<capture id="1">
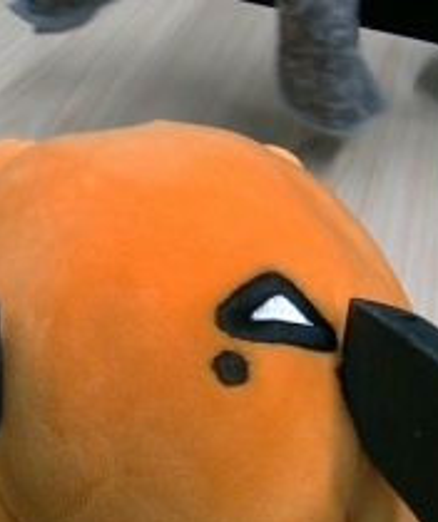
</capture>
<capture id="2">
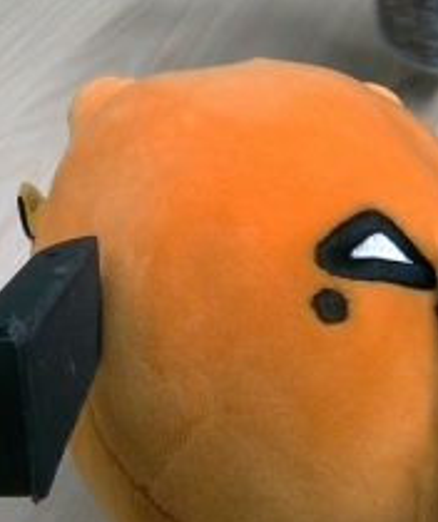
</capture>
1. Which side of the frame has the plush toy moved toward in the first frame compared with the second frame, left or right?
left
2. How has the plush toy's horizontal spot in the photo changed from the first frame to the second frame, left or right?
right
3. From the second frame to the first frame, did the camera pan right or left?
right
